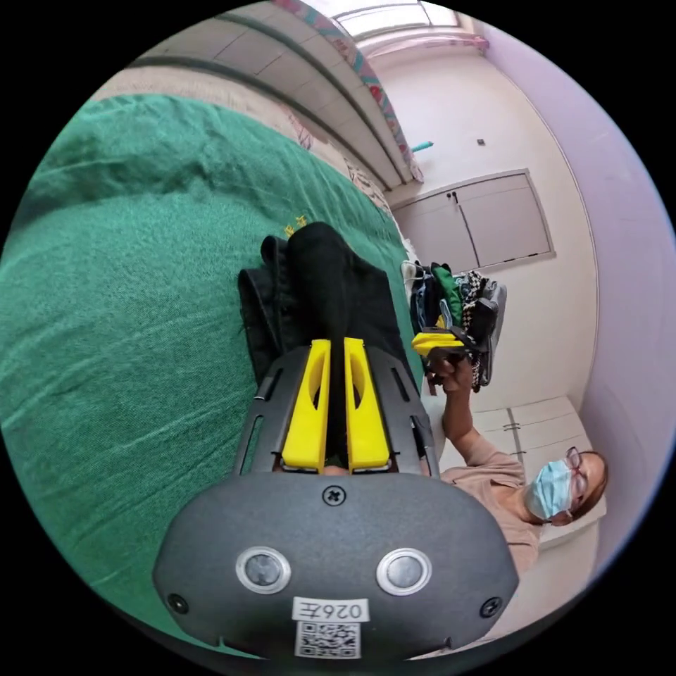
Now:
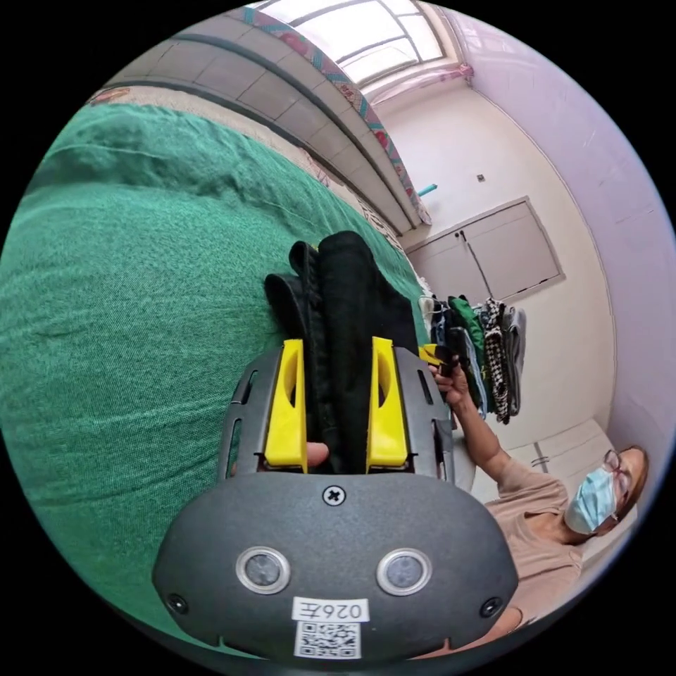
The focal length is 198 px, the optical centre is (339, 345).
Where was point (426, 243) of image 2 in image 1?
[416, 200]
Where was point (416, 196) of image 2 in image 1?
[409, 152]
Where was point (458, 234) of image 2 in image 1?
[450, 195]
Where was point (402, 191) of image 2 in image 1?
[394, 147]
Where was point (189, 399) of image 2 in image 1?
[191, 410]
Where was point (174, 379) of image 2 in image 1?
[177, 397]
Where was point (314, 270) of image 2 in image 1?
[285, 267]
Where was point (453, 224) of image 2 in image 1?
[446, 184]
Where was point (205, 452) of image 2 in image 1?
[210, 447]
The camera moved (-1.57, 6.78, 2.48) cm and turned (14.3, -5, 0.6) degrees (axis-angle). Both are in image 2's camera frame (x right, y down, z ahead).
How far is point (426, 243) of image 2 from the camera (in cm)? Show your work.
Same point in image 1: (416, 200)
Lens distortion: too large to triangulate
Depth by eye: about 317.1 cm
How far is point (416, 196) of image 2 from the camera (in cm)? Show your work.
Same point in image 1: (409, 152)
Lens distortion: too large to triangulate
Depth by eye: about 218.7 cm
